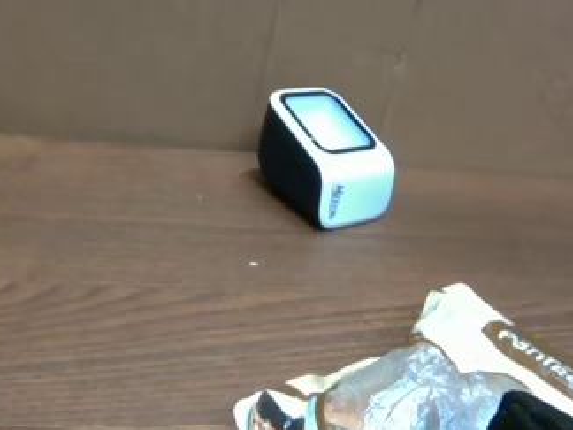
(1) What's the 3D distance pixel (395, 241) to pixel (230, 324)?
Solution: The distance is about 20.8 cm.
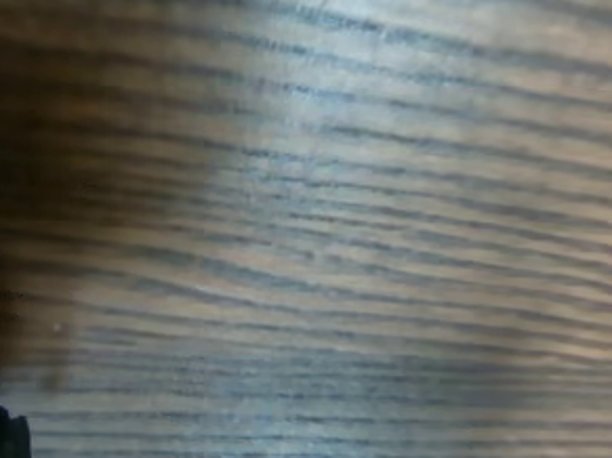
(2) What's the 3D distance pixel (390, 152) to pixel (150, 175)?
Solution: The distance is about 4.1 cm.
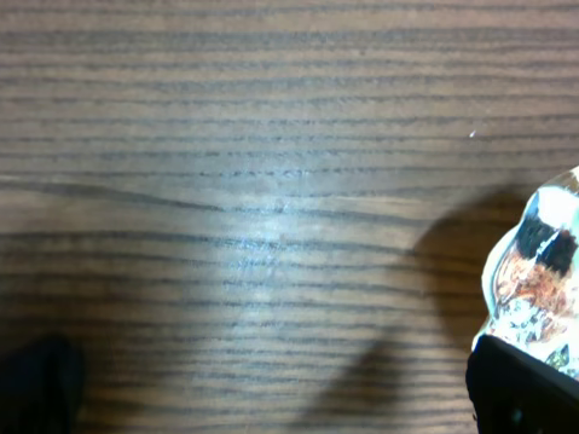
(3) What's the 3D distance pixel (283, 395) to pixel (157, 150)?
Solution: The distance is about 7.8 cm.
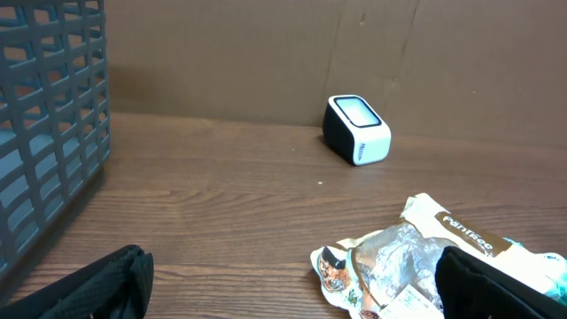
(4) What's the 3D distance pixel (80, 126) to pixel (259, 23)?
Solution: The distance is about 37.2 cm.
